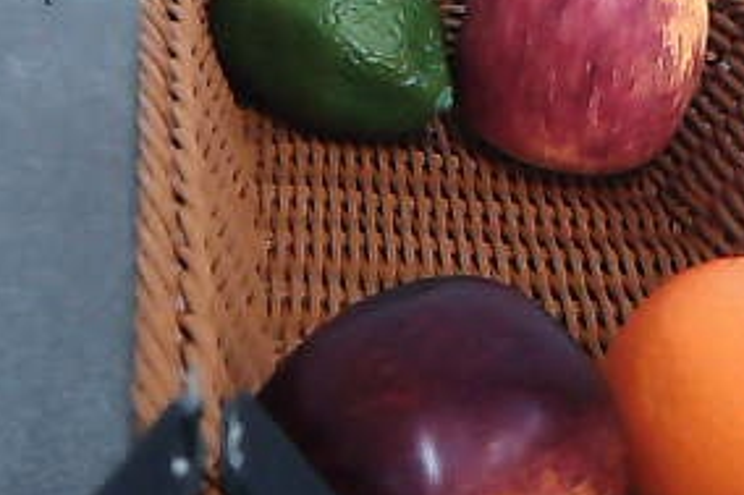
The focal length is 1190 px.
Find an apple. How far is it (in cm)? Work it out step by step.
Pixel: (582, 43)
Opposite edges: (459, 39), (701, 74)
Size in pixels = sqrt((701 - 459)**2 + (74 - 39)**2) = 245 px
Real size ~ 6.9 cm
Depth = focal length * real size / size in pixels = 1190 * 6.9 / 245 = 33.5 cm
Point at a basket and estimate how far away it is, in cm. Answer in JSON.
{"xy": [268, 221], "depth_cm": 33.4}
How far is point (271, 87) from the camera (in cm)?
36.6
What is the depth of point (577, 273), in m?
0.333
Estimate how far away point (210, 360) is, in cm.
21.0
